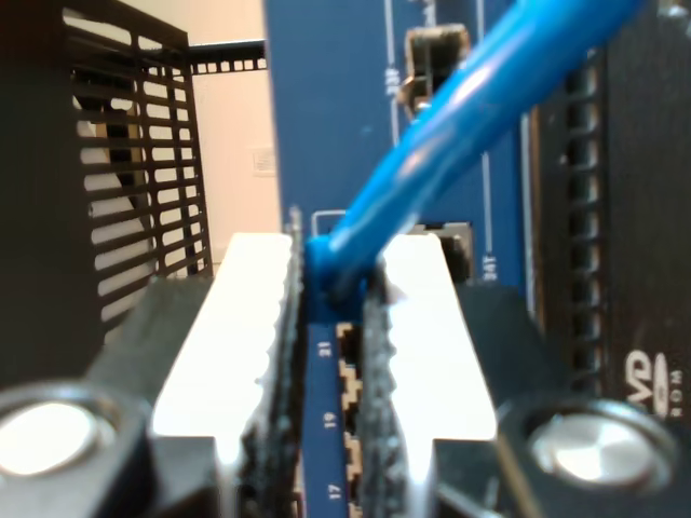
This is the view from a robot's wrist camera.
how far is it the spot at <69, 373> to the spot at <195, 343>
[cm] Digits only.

27.8

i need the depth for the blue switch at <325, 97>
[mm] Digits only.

116

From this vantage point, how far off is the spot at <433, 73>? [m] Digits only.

0.114

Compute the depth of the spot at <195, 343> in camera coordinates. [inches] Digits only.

3.1

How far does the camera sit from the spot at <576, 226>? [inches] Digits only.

4.2

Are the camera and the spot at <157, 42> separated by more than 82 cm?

No.

